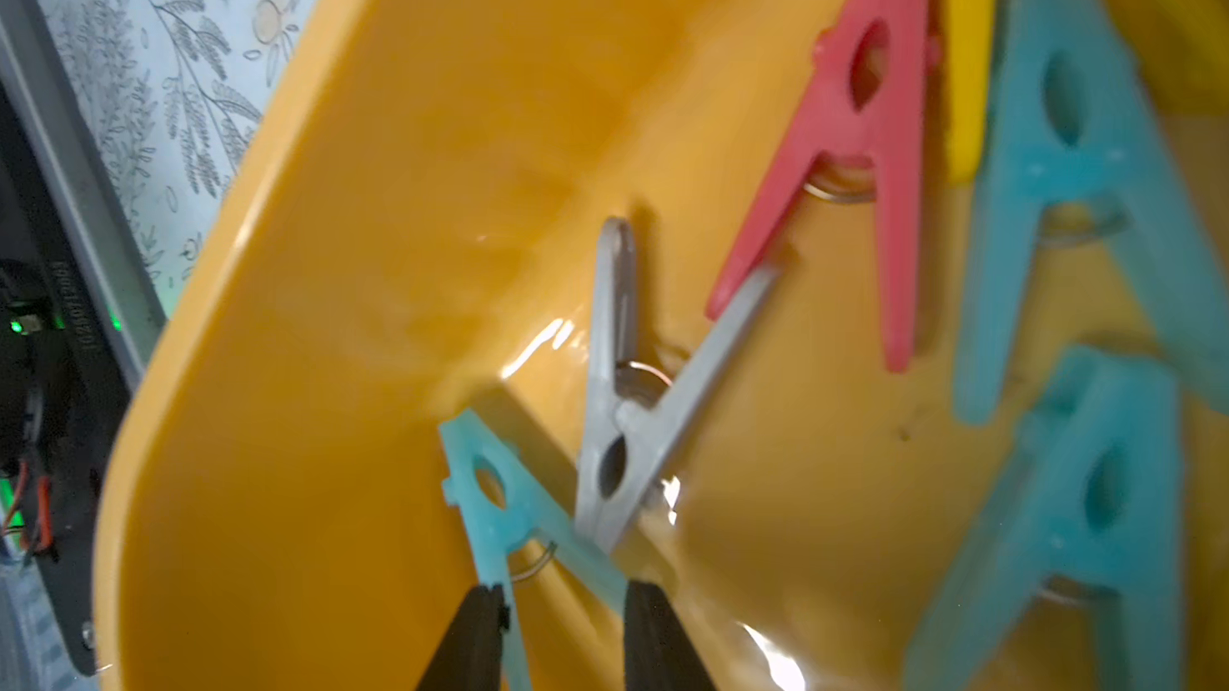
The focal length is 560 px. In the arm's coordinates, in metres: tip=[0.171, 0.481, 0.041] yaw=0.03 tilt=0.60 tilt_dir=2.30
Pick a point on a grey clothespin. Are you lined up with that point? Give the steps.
Grey clothespin: pixel (633, 433)
Where the gripper would land if lowered vertically: (599, 570)
Error right in the picture ≈ 0.009 m
Error up in the picture ≈ 0.028 m
Picture right, in the arm's axes = (cos(yaw), sin(yaw)) = (cos(0.03), sin(0.03)) = (1.000, 0.030)
Picture up, in the arm's axes = (-sin(yaw), cos(yaw)) = (-0.030, 1.000)
Move = error right × picture right + error up × picture up = 0.009 × (1.000, 0.030) + 0.028 × (-0.030, 1.000) = (0.008, 0.028) m
New position = tip + move = (0.171, 0.481) + (0.008, 0.028) = (0.179, 0.509) m
Distance to move = √(0.008² + 0.028²) = 0.029 m
Lined up (within 0.02 m)? 0.029 ≥ 0.02, so no
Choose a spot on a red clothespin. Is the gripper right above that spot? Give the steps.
Red clothespin: pixel (855, 134)
Where the gripper would land if lowered vertically: (599, 570)
Error right in the picture ≈ 0.043 m
Error up in the picture ≈ 0.074 m
Picture right, in the arm's axes = (cos(yaw), sin(yaw)) = (cos(0.03), sin(0.03)) = (1.000, 0.030)
Picture up, in the arm's axes = (-sin(yaw), cos(yaw)) = (-0.030, 1.000)
Move = error right × picture right + error up × picture up = 0.043 × (1.000, 0.030) + 0.074 × (-0.030, 1.000) = (0.041, 0.075) m
New position = tip + move = (0.171, 0.481) + (0.041, 0.075) = (0.212, 0.556) m
Distance to move = √(0.041² + 0.075²) = 0.085 m
Lined up (within 0.02 m)? 0.085 ≥ 0.02, so no
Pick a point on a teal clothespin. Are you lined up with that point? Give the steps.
Teal clothespin: pixel (1083, 506)
Where the gripper would land if lowered vertically: (599, 570)
Error right in the picture ≈ 0.072 m
Error up in the picture ≈ 0.024 m
Picture right, in the arm's axes = (cos(yaw), sin(yaw)) = (cos(0.03), sin(0.03)) = (1.000, 0.030)
Picture up, in the arm's axes = (-sin(yaw), cos(yaw)) = (-0.030, 1.000)
Move = error right × picture right + error up × picture up = 0.072 × (1.000, 0.030) + 0.024 × (-0.030, 1.000) = (0.071, 0.026) m
New position = tip + move = (0.171, 0.481) + (0.071, 0.026) = (0.242, 0.507) m
Distance to move = √(0.071² + 0.026²) = 0.076 m
Lined up (within 0.02 m)? 0.076 ≥ 0.02, so no
